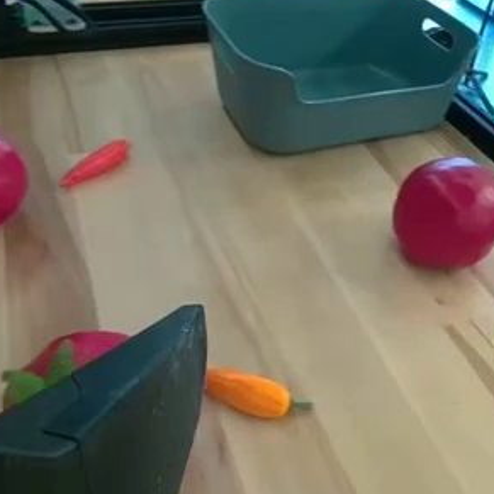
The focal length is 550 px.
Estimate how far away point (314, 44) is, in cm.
51.6
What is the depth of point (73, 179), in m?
0.370
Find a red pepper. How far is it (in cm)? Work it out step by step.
Pixel: (107, 157)
Edge pixels: (61, 180), (129, 146)
Apparent span = √((129 − 61)² + (180 − 146)²) = 76 px
Actual span ≈ 5.3 cm
Distance = focal length × actual span / apparent span = 550 × 5.3 / 76 = 38.4 cm
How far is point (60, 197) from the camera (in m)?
0.363
